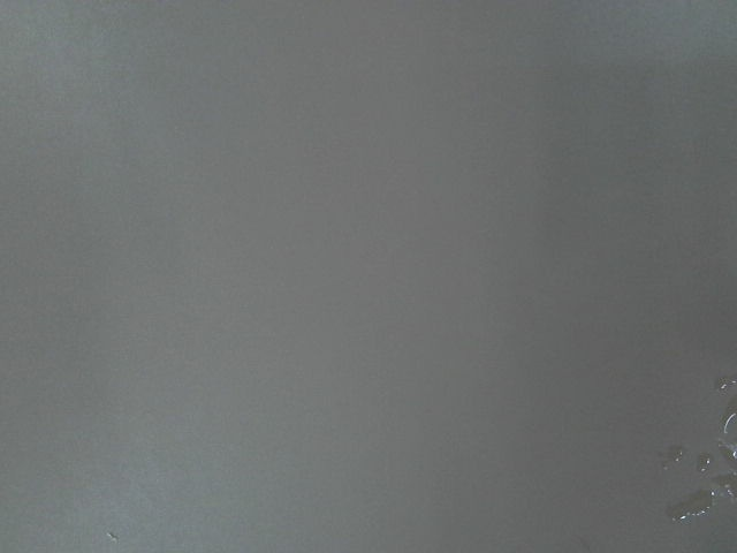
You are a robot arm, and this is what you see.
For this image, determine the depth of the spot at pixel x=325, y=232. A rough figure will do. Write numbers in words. thirty-five centimetres
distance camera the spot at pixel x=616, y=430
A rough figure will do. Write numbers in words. thirty-four centimetres
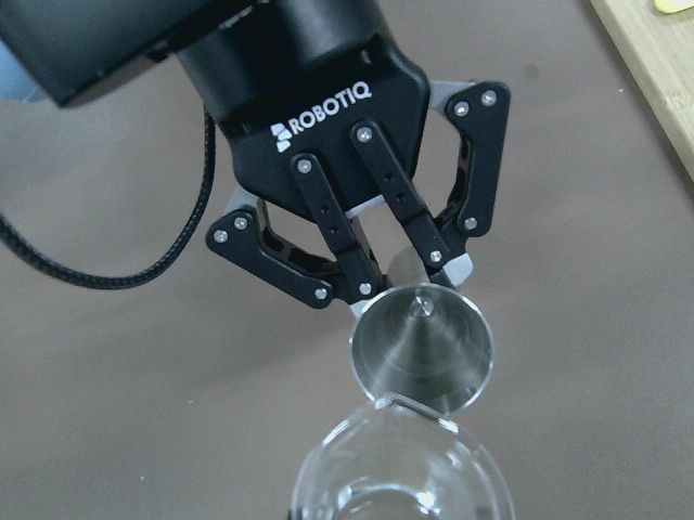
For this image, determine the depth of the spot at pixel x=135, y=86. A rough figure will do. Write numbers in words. forty-seven centimetres
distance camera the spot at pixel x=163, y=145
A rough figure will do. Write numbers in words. forty-five centimetres
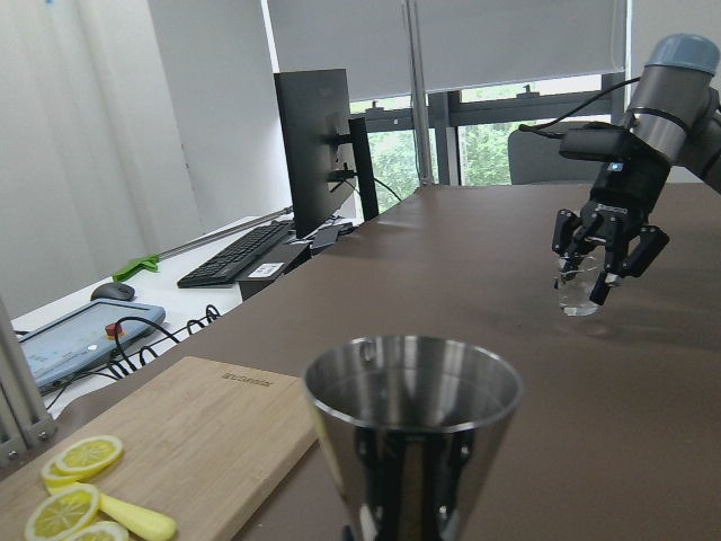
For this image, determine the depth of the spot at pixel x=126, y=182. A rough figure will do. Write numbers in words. two hundred sixty centimetres
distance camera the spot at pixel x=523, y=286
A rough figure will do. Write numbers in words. seventy-nine centimetres
